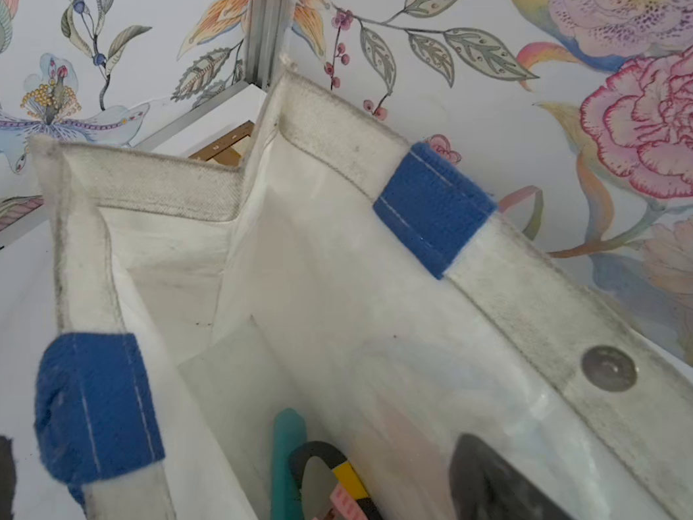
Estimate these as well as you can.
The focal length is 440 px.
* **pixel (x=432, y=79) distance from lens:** 49.5 cm
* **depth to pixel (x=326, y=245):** 21.5 cm
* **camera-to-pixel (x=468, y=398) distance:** 19.1 cm
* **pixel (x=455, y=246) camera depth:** 18.2 cm
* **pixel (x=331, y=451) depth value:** 31.3 cm
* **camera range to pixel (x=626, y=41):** 40.0 cm
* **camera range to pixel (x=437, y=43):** 46.8 cm
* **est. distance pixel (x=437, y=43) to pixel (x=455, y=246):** 35.3 cm
